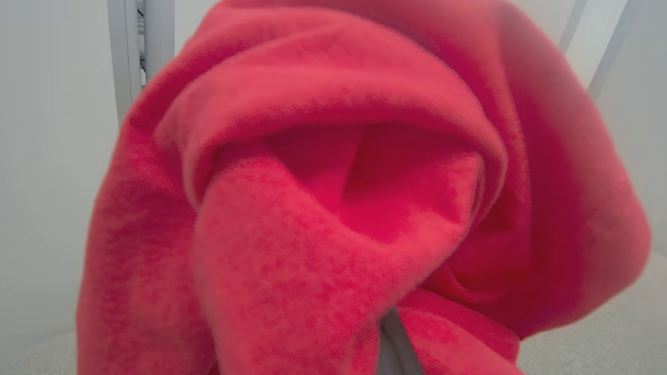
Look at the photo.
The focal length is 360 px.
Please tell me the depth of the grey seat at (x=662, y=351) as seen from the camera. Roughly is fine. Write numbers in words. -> thirty-eight centimetres
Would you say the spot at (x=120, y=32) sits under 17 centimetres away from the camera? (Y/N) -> N
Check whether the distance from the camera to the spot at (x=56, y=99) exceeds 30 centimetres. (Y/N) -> Y
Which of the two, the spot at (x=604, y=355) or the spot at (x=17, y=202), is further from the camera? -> the spot at (x=17, y=202)
